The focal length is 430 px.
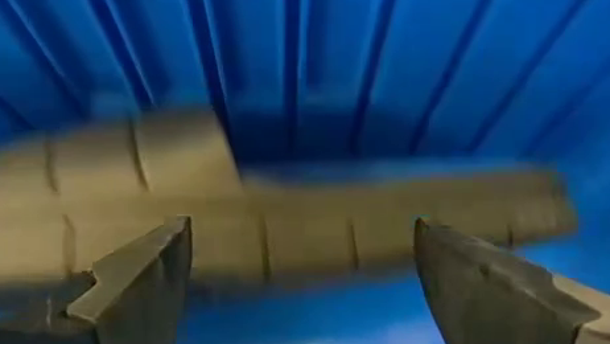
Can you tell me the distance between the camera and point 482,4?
14.6cm

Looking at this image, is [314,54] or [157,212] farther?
[314,54]

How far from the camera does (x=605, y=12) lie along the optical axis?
0.497 ft

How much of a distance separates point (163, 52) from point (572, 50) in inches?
6.07

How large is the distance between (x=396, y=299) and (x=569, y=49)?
0.127 m

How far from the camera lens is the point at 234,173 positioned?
0.125 metres

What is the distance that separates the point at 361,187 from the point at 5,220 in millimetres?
101

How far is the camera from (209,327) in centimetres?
19.7

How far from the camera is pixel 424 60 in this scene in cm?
16.9

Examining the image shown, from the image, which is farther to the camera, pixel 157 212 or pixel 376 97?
pixel 376 97

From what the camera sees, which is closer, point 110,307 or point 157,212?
point 110,307

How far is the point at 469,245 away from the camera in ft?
0.298

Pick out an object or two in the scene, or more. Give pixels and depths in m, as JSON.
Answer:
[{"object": "dark slide", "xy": [235, 216], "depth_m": 0.120}]

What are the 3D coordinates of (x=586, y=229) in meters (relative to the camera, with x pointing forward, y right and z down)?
(0.224, 0.138, 0.028)

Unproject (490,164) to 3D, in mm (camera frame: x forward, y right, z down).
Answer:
(240, 99, -4)

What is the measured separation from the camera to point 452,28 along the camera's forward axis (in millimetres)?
154

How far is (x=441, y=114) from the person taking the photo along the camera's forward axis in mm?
203
